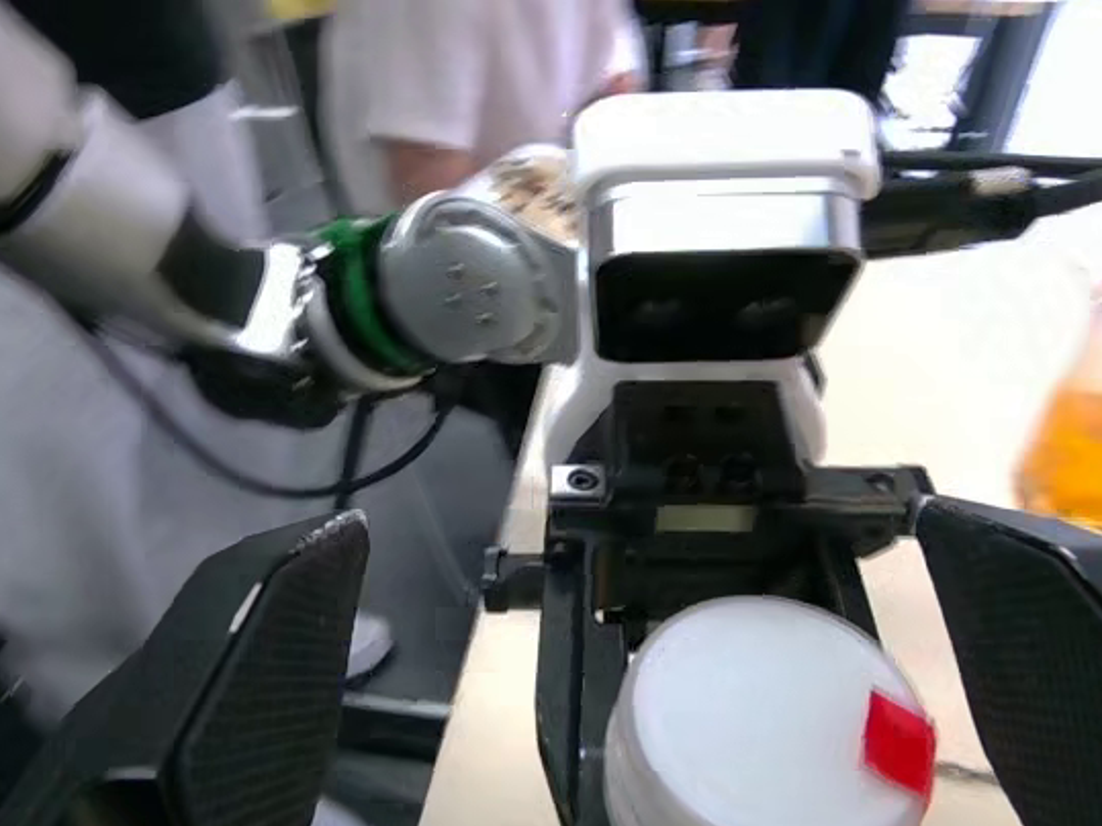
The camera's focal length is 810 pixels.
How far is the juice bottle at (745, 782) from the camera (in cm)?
9.2
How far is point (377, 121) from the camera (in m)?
0.863
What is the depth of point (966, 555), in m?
0.091
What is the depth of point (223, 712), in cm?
6.2
